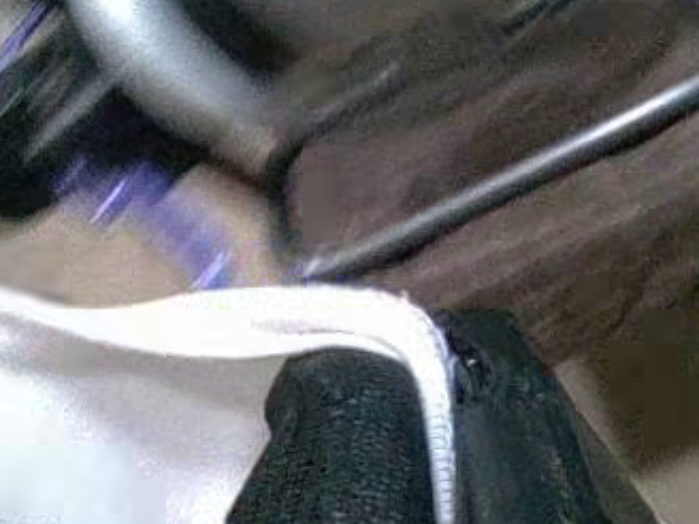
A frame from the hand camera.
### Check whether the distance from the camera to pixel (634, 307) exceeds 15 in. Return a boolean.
True

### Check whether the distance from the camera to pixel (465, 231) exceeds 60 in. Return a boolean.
False

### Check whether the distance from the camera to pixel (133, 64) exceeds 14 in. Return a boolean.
False

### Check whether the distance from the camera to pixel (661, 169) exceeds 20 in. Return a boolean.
True

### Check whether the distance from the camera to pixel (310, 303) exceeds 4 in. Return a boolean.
False

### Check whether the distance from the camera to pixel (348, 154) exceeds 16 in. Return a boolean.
True

